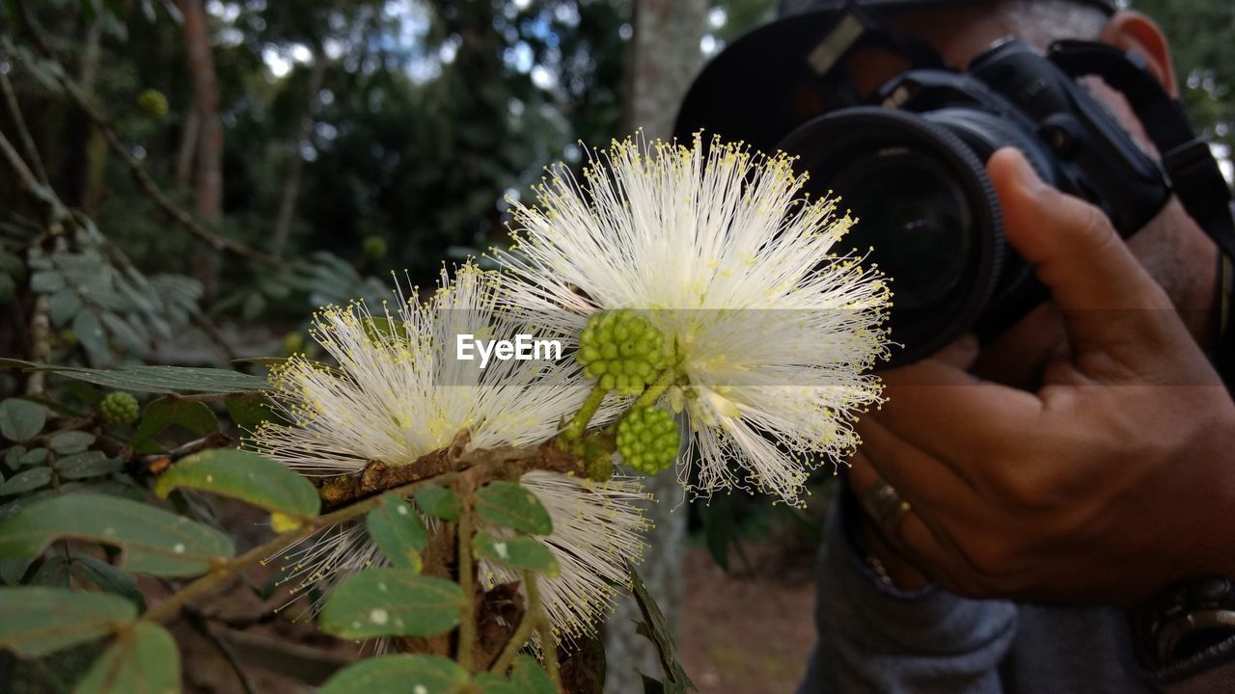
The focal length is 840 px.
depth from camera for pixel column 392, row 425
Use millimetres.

181

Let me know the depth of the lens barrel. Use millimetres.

271

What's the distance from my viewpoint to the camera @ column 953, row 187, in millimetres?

253

